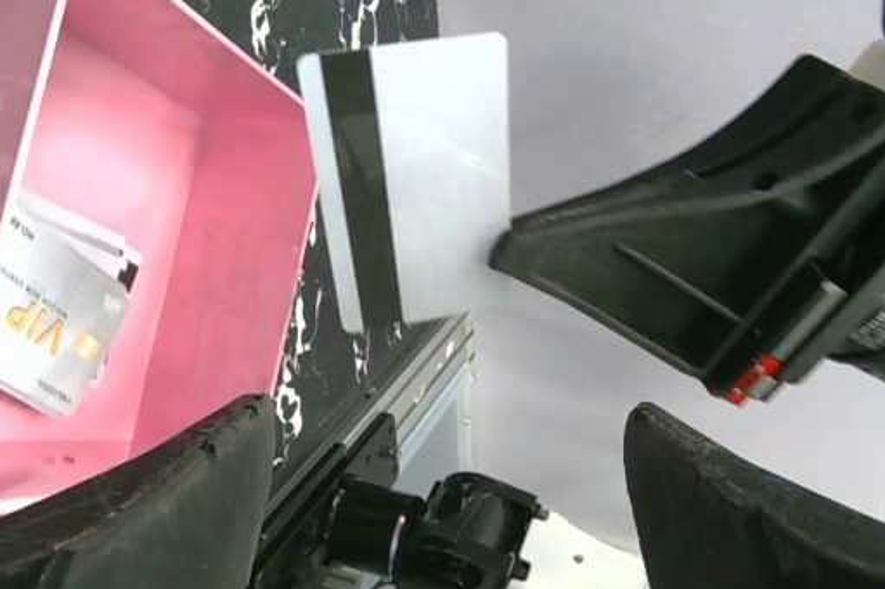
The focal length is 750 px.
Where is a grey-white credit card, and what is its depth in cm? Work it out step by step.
Location: (56, 302)
Edges: (4, 390), (74, 249)
Span in the image = sqrt((74 - 4)^2 + (390 - 249)^2) = 157 px
Actual span: about 5.8 cm
Depth = focal length * actual span / span in the image = 750 * 5.8 / 157 = 27.7 cm
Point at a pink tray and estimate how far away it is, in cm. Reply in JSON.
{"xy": [64, 89], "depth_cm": 28.9}
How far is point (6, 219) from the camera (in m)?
0.202
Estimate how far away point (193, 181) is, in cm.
36.2
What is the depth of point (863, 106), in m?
0.216
